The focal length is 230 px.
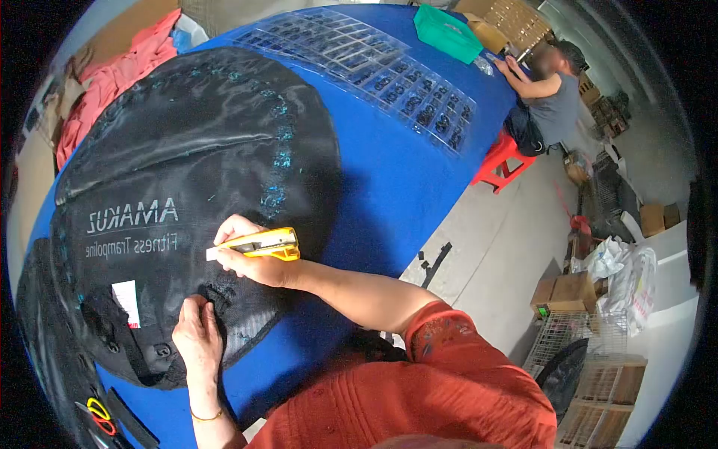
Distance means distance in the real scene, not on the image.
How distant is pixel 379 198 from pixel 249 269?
0.938 feet

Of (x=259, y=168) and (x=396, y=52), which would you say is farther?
(x=396, y=52)

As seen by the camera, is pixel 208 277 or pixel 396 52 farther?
pixel 396 52

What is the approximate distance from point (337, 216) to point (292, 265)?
0.459 ft

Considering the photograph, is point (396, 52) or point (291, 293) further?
point (396, 52)

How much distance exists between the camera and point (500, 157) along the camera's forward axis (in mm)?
1336

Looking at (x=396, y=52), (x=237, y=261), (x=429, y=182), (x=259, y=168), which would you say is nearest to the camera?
(x=237, y=261)

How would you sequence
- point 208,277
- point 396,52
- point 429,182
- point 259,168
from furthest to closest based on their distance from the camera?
point 396,52, point 429,182, point 259,168, point 208,277

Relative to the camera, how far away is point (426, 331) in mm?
298

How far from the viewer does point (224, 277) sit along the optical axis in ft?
1.107

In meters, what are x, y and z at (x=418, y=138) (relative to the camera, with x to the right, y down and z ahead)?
(0.157, -0.241, 0.528)

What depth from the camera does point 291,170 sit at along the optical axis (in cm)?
40.9

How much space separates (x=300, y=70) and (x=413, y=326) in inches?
26.50

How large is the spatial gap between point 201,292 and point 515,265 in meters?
1.748

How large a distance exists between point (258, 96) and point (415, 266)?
43.17 inches

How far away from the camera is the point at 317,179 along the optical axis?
41.7 cm

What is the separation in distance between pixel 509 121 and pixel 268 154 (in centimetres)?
127.9

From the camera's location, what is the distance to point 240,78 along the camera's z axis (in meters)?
0.444

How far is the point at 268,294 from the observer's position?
352 millimetres

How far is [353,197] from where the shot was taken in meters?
0.434

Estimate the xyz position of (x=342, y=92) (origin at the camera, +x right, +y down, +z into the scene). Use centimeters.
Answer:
(-3.7, -37.3, 52.0)

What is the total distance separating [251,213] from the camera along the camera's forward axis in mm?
380

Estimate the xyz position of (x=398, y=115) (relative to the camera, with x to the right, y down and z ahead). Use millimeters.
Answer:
(110, -305, 526)
